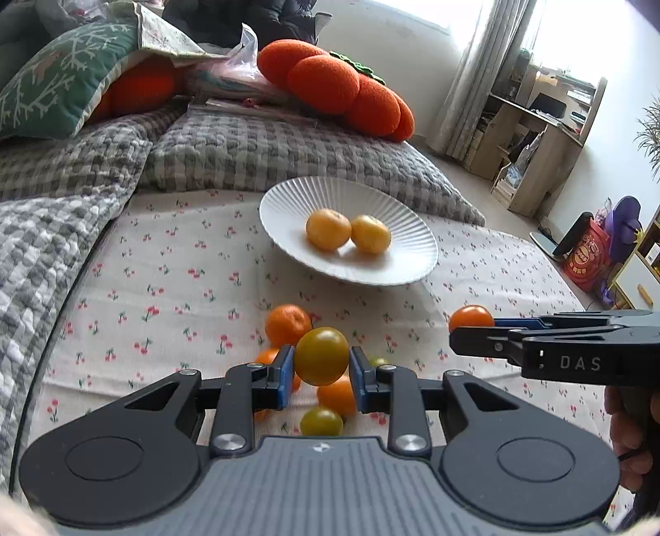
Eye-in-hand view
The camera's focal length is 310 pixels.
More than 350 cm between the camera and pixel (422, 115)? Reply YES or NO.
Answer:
NO
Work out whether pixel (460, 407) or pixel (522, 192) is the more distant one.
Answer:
pixel (522, 192)
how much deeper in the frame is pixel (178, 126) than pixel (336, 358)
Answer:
27.4 cm
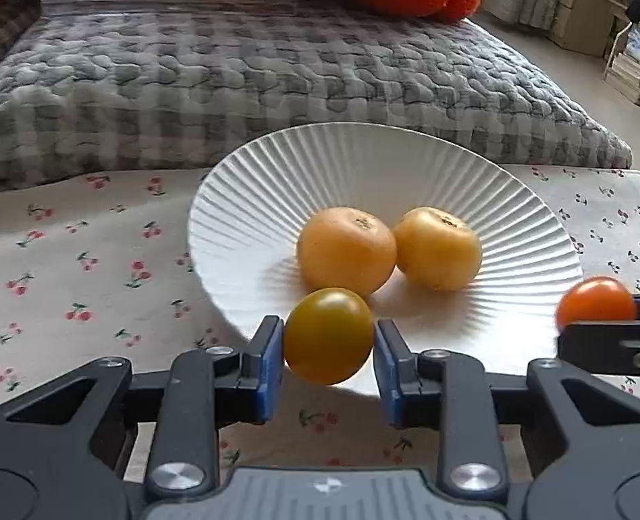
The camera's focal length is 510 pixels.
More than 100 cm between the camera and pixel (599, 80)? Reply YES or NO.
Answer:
YES
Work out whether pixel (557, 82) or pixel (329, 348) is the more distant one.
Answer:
pixel (557, 82)
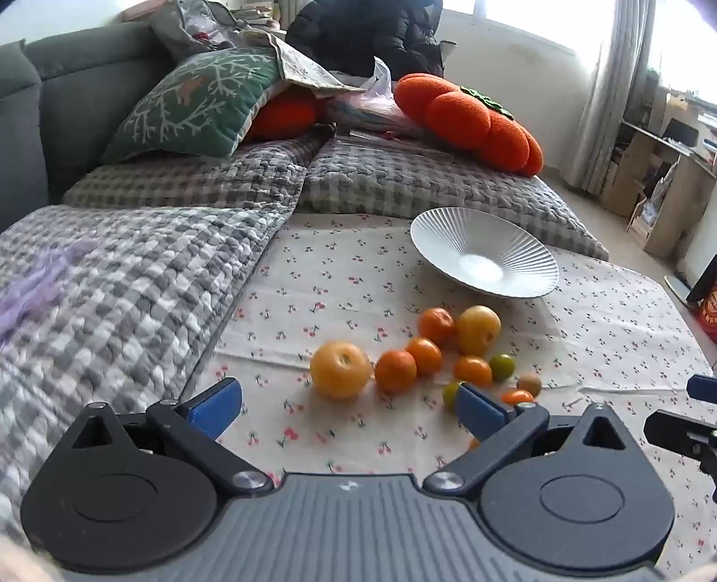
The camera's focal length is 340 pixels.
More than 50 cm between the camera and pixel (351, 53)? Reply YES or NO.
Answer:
YES
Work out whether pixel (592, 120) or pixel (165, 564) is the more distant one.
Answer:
pixel (592, 120)
